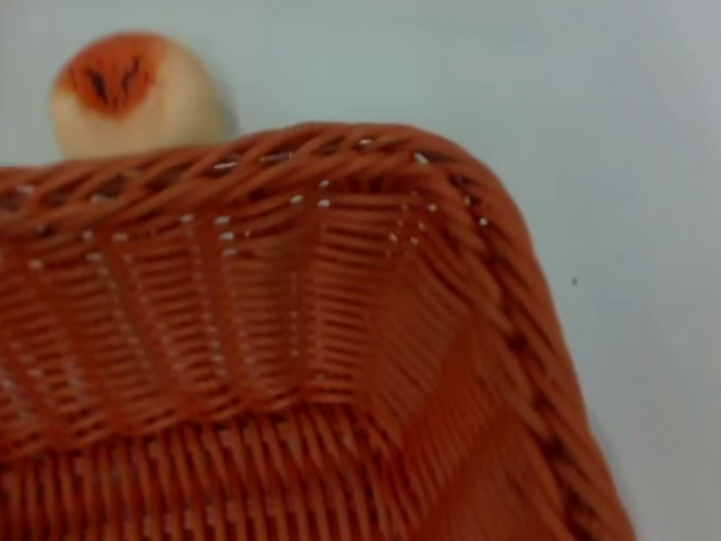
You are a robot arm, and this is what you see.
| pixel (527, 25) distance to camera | 43.0 cm. |
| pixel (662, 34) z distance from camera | 43.0 cm. |
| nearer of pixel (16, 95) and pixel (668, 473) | Pixel (668, 473). |
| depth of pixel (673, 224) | 37.6 cm. |
